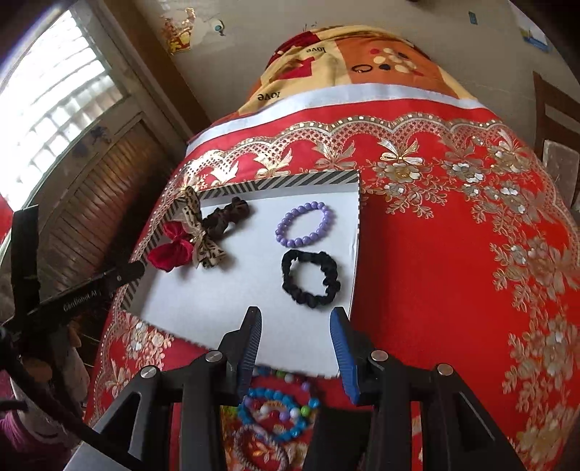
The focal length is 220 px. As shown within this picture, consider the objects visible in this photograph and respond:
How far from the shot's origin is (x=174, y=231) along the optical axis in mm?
333

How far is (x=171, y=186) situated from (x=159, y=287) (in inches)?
11.67

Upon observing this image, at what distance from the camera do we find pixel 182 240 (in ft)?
1.026

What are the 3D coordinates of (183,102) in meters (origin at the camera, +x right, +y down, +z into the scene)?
(-0.398, -0.566, 0.601)

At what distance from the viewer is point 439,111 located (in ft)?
0.885

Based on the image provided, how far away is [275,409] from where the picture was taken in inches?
6.26

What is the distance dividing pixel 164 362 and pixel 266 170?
1.123 ft

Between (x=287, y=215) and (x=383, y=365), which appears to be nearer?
(x=383, y=365)

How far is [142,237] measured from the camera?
0.425m

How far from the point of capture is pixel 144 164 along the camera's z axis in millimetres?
538

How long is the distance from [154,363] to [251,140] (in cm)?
42.4

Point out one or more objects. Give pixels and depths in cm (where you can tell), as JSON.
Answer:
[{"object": "purple bead bracelet", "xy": [304, 224]}, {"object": "black scrunchie", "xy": [311, 279], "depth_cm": 23.1}, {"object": "brown scrunchie", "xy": [224, 217], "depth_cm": 30.5}, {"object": "leopard-print bow", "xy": [203, 236], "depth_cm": 29.6}, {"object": "red bow", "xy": [170, 249], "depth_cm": 30.5}, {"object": "red cloth", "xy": [435, 272], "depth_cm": 19.0}]

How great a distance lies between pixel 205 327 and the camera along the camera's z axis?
244mm

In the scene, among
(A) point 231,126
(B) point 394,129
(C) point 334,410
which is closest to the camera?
(C) point 334,410

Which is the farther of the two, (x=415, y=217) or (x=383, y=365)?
(x=415, y=217)

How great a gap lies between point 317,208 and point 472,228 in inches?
7.77

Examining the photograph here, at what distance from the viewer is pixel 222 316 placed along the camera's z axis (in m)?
0.244

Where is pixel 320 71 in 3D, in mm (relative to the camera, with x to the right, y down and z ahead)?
(63, -402, 358)
